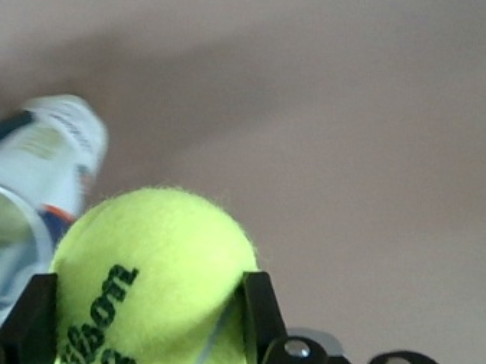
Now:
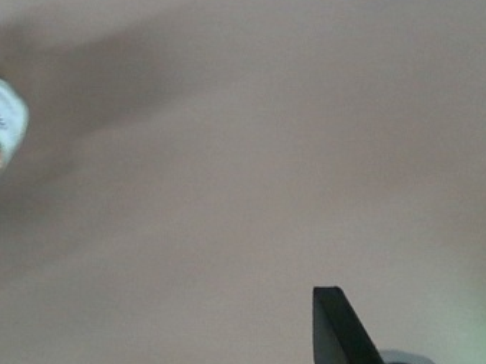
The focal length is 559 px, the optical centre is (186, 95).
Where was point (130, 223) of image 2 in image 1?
hidden
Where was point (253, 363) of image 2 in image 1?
out of view
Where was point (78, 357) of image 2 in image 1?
out of view
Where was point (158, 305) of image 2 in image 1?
hidden
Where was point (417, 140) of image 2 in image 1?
out of view
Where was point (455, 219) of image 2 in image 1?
out of view
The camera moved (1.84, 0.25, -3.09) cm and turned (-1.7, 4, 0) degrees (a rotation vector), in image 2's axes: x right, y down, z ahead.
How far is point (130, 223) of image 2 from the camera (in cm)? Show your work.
Same point in image 1: hidden, so can't triangulate
Depth ≈ 54.1 cm
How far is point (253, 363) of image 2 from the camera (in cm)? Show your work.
Same point in image 1: out of view, so can't triangulate
Depth ≈ 59.8 cm
